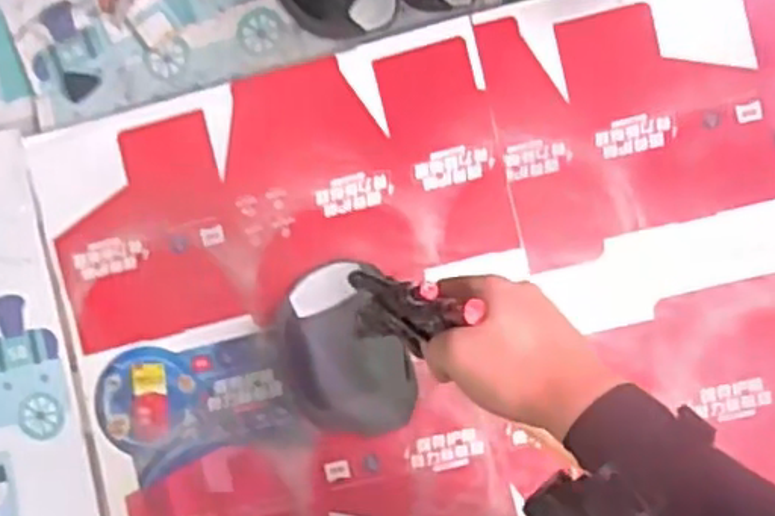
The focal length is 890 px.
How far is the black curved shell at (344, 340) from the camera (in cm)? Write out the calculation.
Endpoints: (298, 281), (389, 434)
Physical span ≈ 14.2 cm
Span in the image = sqrt((389 - 298)^2 + (434 - 281)^2) = 178 px
Distance = focal length * physical span / span in the image = 890 * 14.2 / 178 = 71.0 cm
